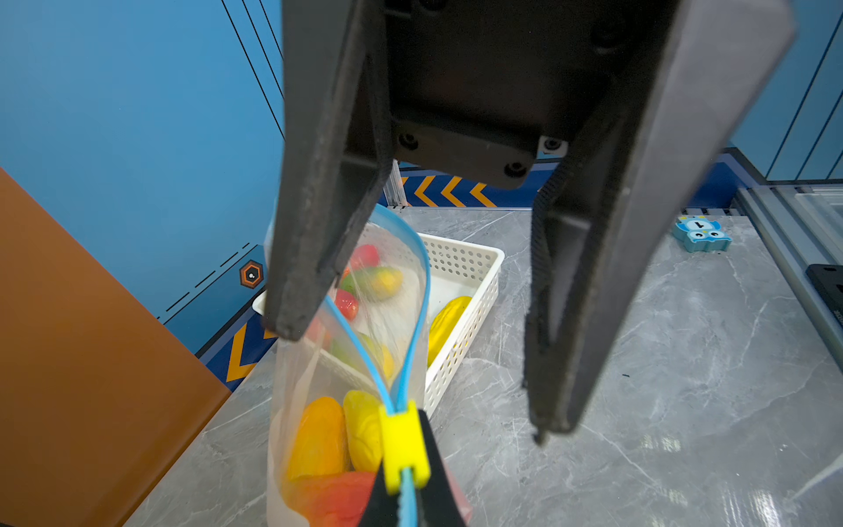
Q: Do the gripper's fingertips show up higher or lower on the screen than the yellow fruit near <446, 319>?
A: lower
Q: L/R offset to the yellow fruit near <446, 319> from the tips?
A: 4.6 cm right
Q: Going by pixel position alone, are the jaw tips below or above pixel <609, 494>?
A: above
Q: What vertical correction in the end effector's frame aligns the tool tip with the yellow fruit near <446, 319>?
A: 16.7 cm down
